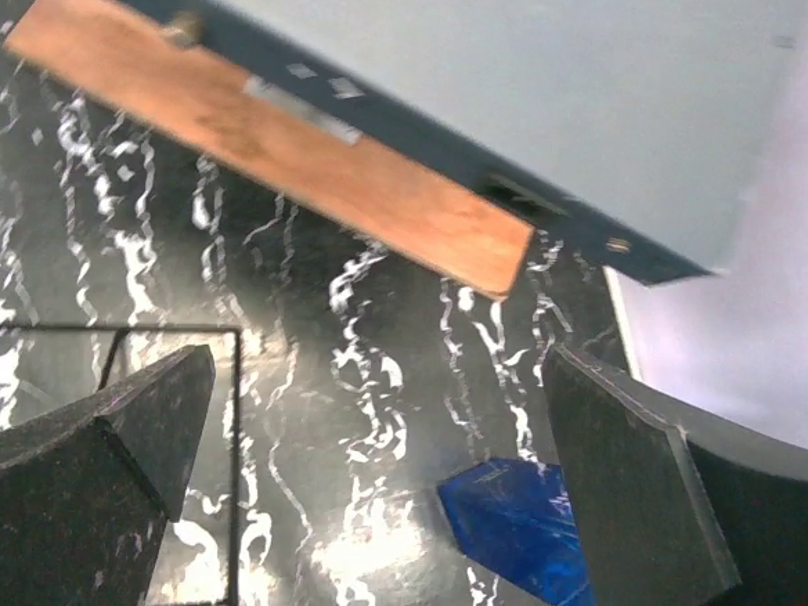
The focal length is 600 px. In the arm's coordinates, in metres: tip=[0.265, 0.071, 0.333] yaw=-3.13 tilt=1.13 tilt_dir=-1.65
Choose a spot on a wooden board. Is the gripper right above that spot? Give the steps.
Wooden board: pixel (79, 35)
Going straight down, the gripper lands at: (292, 409)
Error right in the image ≈ -0.176 m
Error up in the image ≈ 0.284 m
Image right, in the arm's axes = (cos(yaw), sin(yaw)) = (cos(-3.13), sin(-3.13)) = (-1.000, -0.012)
Image up, in the arm's axes = (-sin(yaw), cos(yaw)) = (0.012, -1.000)
Move = error right × image right + error up × image up = -0.176 × (-1.000, -0.012) + 0.284 × (0.012, -1.000) = (0.179, -0.282) m
New position = tip + move = (0.265, 0.071) + (0.179, -0.282) = (0.444, -0.211) m
Length of the move = √(0.179² + (-0.282)²) = 0.334 m
Lined up (within 0.02 m)? 0.334 ≥ 0.02, so no
